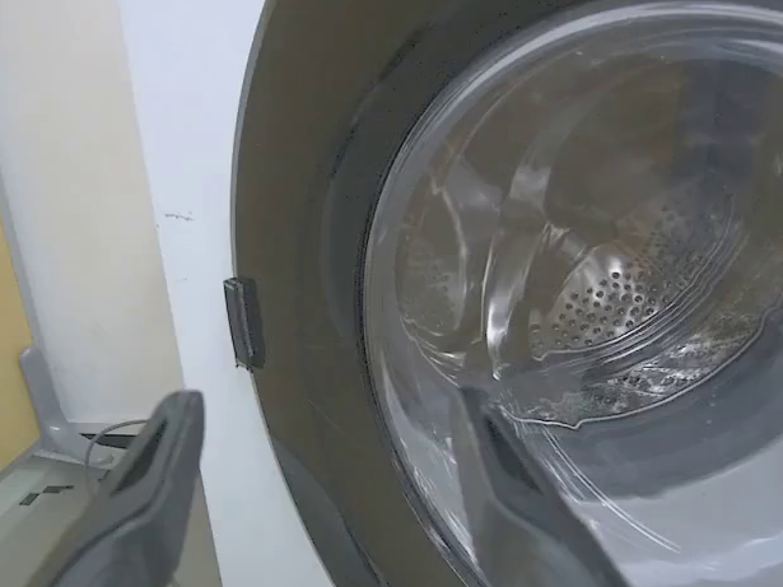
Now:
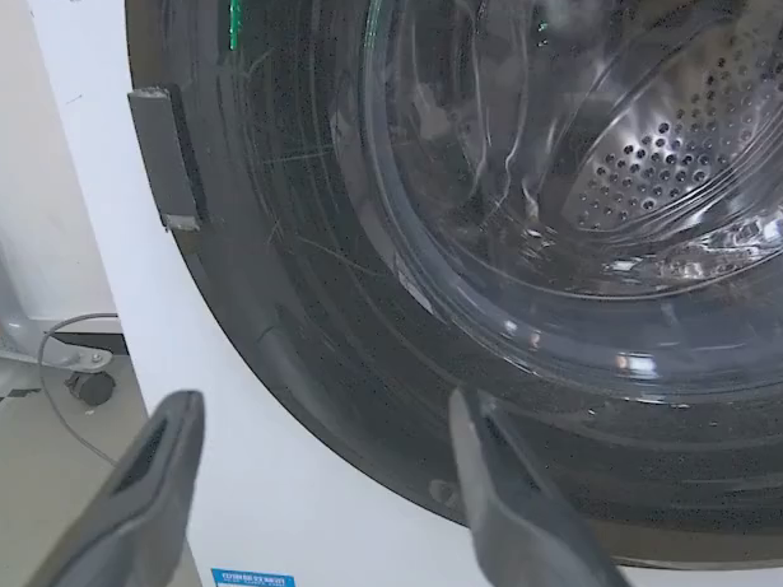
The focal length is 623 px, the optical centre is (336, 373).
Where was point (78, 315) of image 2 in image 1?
[111, 418]
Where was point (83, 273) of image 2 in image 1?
[119, 381]
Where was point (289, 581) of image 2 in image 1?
out of view
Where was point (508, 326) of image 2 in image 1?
hidden
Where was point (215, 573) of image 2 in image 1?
out of view
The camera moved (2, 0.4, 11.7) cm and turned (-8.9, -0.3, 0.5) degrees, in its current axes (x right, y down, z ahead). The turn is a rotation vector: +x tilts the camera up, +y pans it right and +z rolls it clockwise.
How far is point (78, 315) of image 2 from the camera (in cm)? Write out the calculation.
Match in image 1: (111, 418)
Lens distortion: small
Without the rotation = (111, 418) rotated by (8.9, 0.3, -0.5) degrees = (115, 323)
Parallax in x = 115 - 78 = 37 px
Pixels from centre = 115 - 336 = -221 px
Depth = (focal length * move right - pixels from centre * move ahead) / parallax = (623 * 2 - (-221) * 11.7) / 37 = (1246 - (-2585.7)) / 37 = 3831.7 / 37 = 103.6 cm
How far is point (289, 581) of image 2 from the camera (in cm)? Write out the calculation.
Match in image 1: out of view, so can't triangulate
Depth ~ 48.2 cm
